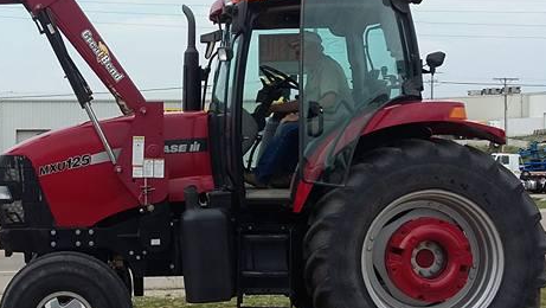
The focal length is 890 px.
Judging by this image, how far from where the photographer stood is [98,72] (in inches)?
245

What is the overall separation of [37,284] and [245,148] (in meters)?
1.74

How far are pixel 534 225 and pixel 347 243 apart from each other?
1304mm

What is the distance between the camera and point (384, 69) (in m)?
6.39

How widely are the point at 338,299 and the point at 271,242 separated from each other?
61 cm

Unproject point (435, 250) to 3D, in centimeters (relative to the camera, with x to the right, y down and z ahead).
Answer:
(109, 65, 623)

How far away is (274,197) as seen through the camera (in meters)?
6.14

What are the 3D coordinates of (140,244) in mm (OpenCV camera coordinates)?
(-921, 632, 6161)

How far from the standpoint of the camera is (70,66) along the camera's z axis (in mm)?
6242

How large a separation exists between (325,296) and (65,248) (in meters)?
1.82

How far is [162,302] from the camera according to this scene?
962cm

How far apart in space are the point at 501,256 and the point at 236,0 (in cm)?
249

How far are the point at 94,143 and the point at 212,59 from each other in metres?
1.14

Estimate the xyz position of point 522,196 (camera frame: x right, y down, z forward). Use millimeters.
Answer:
(1647, 280, 6183)

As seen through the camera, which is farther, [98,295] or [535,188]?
[535,188]

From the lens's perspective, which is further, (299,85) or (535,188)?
(535,188)

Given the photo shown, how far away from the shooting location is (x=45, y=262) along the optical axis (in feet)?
18.9

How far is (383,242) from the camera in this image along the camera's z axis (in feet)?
20.2

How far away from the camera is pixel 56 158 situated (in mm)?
6101

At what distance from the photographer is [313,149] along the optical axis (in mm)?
6021

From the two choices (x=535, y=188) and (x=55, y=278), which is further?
(x=535, y=188)
